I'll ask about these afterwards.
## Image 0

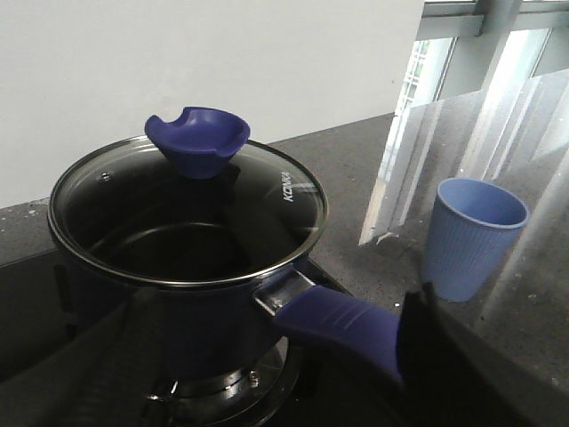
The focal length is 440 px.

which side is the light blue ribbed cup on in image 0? Right.
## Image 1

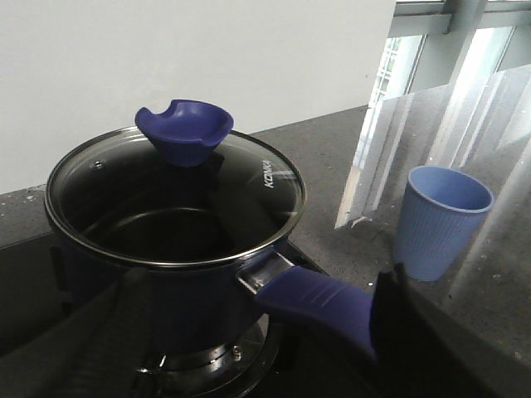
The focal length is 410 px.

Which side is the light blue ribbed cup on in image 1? Right.
